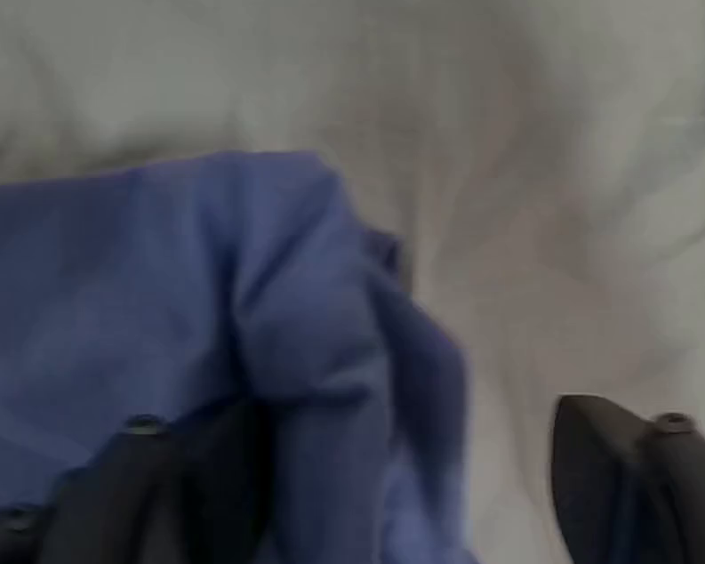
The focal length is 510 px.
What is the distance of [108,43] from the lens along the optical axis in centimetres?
15.8

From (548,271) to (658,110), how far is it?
0.366 ft

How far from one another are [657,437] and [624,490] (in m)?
0.012

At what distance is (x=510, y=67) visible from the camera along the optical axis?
0.623 feet

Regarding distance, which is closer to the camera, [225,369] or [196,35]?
[225,369]

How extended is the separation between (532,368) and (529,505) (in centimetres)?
5.1

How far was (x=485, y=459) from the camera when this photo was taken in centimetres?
16.5

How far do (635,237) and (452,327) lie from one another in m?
0.093

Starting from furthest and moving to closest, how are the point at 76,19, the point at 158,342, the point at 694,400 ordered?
the point at 694,400 → the point at 76,19 → the point at 158,342

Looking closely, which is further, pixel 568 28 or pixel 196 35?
pixel 568 28

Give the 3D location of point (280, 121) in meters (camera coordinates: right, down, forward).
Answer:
(-0.026, -0.054, 0.167)

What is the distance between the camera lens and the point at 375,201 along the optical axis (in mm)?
169

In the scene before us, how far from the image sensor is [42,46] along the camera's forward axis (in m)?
0.152

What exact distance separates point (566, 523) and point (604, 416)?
0.029 metres

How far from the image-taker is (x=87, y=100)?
6.05 inches

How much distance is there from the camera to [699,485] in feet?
0.211

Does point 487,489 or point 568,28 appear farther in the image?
point 568,28

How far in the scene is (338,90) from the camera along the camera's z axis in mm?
173

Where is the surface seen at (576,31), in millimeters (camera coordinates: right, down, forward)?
(107, -117, 203)

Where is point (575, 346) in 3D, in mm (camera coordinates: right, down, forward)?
(82, 27, 176)

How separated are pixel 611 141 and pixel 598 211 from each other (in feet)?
0.118

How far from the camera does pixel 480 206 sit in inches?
6.95

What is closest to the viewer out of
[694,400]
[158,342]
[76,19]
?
[158,342]
